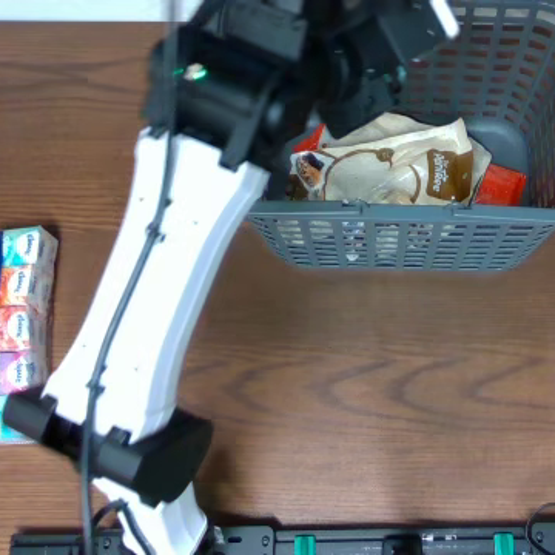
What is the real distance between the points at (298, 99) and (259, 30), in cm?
5.4
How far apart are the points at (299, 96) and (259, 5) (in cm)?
6.2
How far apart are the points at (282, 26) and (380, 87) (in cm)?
13.2
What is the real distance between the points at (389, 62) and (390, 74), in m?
0.013
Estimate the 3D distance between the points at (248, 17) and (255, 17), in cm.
0.4
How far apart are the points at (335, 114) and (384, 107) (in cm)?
4.4
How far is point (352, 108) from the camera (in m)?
0.556
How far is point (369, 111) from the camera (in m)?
0.552
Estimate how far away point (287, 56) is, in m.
0.429
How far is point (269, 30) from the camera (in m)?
0.426
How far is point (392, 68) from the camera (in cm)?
55.4
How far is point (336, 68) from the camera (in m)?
0.494
